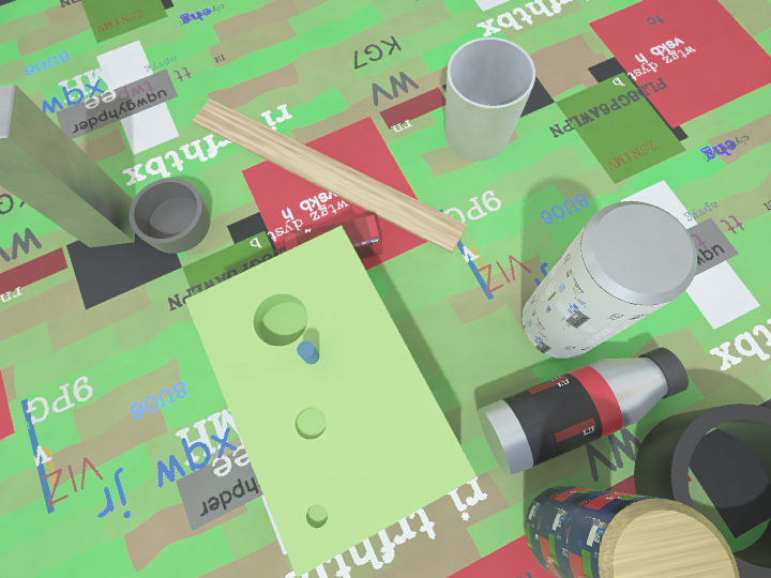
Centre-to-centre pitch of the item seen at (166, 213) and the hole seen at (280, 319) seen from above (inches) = 5.6
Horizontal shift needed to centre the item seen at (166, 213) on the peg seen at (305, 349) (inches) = 6.8
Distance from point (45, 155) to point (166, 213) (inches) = 4.2
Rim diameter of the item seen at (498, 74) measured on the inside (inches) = 2.2
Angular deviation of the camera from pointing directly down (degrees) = 19
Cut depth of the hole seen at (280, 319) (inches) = 0.7
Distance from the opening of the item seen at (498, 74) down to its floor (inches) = 2.6
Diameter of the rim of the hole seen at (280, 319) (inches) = 1.2
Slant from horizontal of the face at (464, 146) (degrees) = 86
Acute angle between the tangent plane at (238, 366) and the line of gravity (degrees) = 90
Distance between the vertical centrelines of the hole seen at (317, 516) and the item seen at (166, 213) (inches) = 9.4
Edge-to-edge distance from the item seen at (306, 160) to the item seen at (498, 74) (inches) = 2.1
